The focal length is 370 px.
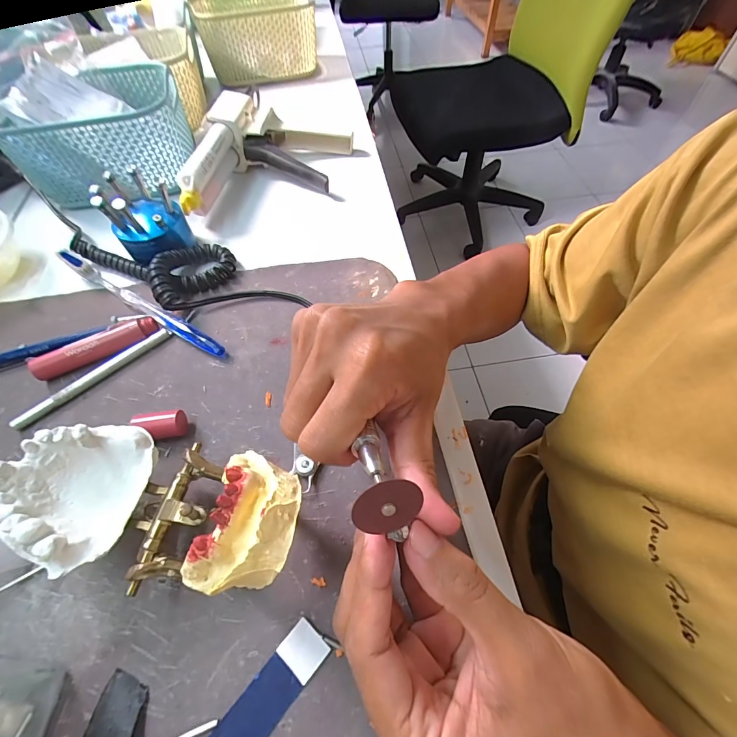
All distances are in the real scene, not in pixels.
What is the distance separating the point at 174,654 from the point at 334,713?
8.6 centimetres

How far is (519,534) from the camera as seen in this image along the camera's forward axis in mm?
408

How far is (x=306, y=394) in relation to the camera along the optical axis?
16.5 cm

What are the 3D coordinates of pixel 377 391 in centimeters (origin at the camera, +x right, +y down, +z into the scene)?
(0.4, 1.0, 15.3)

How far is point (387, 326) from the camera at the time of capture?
17.2 cm

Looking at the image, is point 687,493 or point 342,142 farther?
point 342,142

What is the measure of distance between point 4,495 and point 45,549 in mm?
34

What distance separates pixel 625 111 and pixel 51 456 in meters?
2.498

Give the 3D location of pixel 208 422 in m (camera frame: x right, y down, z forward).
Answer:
(-0.111, 0.037, 0.254)

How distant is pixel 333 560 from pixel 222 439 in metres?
0.107

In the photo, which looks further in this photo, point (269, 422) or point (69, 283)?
point (69, 283)

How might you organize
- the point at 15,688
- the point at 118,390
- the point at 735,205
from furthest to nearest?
the point at 118,390, the point at 735,205, the point at 15,688

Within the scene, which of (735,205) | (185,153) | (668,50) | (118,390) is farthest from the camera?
(668,50)

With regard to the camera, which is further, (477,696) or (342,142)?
(342,142)

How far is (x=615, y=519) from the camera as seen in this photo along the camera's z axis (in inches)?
9.72

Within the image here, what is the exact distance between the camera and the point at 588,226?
1.002 feet

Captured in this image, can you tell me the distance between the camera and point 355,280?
0.323 meters

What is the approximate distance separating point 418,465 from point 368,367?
47mm

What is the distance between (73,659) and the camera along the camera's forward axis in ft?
0.609

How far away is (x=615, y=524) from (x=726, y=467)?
0.300 ft

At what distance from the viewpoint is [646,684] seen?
219 millimetres

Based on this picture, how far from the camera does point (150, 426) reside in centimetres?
23.9

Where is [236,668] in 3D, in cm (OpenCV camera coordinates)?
(-6.6, 14.9, 18.2)
